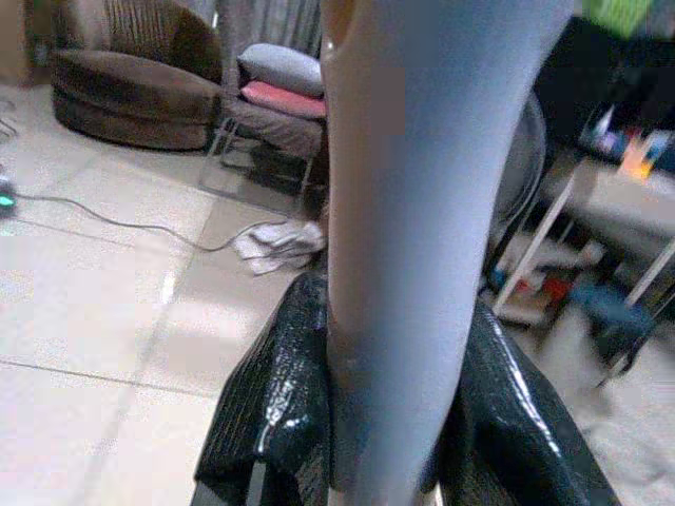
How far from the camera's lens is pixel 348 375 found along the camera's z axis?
62mm

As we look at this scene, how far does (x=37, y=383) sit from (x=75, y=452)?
167mm

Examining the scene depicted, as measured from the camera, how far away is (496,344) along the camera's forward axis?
6.5cm

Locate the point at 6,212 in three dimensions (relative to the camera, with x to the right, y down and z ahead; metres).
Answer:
(-0.917, -0.112, 1.170)

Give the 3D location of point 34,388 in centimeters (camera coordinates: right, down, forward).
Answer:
(-56.6, 25.0, 78.7)

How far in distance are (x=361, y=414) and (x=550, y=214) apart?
1.334m

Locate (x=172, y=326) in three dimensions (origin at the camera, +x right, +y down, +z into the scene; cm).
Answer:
(-39.9, 17.3, 101.3)

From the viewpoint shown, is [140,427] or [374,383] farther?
[140,427]

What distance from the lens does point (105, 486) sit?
697mm

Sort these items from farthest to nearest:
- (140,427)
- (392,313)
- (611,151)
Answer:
1. (611,151)
2. (140,427)
3. (392,313)

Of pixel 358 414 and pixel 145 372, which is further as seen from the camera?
pixel 145 372

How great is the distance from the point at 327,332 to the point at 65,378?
950 mm

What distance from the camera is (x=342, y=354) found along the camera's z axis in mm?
62

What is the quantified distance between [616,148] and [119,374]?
138.8 cm

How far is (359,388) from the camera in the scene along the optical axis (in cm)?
6.1

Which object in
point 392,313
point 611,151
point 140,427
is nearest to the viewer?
point 392,313

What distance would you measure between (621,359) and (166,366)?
3.941 ft

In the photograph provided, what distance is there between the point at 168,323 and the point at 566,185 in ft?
3.690

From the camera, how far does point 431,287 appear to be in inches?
2.14

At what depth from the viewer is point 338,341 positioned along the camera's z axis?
0.203 ft

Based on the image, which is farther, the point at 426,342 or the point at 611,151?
the point at 611,151

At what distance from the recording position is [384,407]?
0.199ft

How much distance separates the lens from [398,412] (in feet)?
0.199
